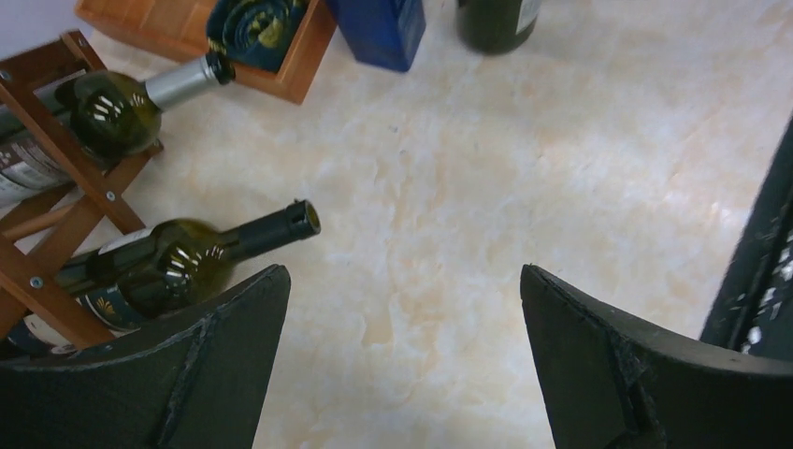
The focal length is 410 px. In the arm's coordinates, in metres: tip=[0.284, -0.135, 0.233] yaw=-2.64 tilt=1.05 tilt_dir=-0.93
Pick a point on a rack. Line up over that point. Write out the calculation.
Rack: pixel (31, 292)
Where the gripper would land: (462, 284)
Error right in the picture ≈ -0.263 m
Error up in the picture ≈ -0.007 m
Picture right, in the arm's axes = (cos(yaw), sin(yaw)) = (cos(-2.64), sin(-2.64)) = (-0.877, -0.481)
Picture up, in the arm's axes = (-sin(yaw), cos(yaw)) = (0.481, -0.877)
Move = error right × picture right + error up × picture up = -0.263 × (-0.877, -0.481) + (-0.007) × (0.481, -0.877) = (0.227, 0.133) m
New position = tip + move = (0.284, -0.135) + (0.227, 0.133) = (0.511, -0.002) m
Length of the move = √(0.227² + 0.133²) = 0.263 m
Lined up before moving (within 0.02 m)? 0.263 ≥ 0.02, so no
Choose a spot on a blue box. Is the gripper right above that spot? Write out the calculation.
Blue box: pixel (381, 23)
Where the gripper would land: (462, 284)
Error right in the picture ≈ -0.053 m
Error up in the picture ≈ 0.208 m
Picture right, in the arm's axes = (cos(yaw), sin(yaw)) = (cos(-2.64), sin(-2.64)) = (-0.877, -0.481)
Picture up, in the arm's axes = (-sin(yaw), cos(yaw)) = (0.481, -0.877)
Move = error right × picture right + error up × picture up = -0.053 × (-0.877, -0.481) + 0.208 × (0.481, -0.877) = (0.147, -0.157) m
New position = tip + move = (0.284, -0.135) + (0.147, -0.157) = (0.431, -0.292) m
Length of the move = √(0.147² + (-0.157)²) = 0.215 m
Lined up (within 0.02 m)? 0.215 ≥ 0.02, so no
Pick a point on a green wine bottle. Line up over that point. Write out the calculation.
Green wine bottle: pixel (497, 22)
Where the gripper would land: (462, 284)
Error right in the picture ≈ 0.038 m
Error up in the picture ≈ 0.213 m
Picture right, in the arm's axes = (cos(yaw), sin(yaw)) = (cos(-2.64), sin(-2.64)) = (-0.877, -0.481)
Picture up, in the arm's axes = (-sin(yaw), cos(yaw)) = (0.481, -0.877)
Move = error right × picture right + error up × picture up = 0.038 × (-0.877, -0.481) + 0.213 × (0.481, -0.877) = (0.069, -0.205) m
New position = tip + move = (0.284, -0.135) + (0.069, -0.205) = (0.353, -0.340) m
Length of the move = √(0.069² + (-0.205)²) = 0.216 m
Lined up before moving (within 0.02 m)? 0.216 ≥ 0.02, so no
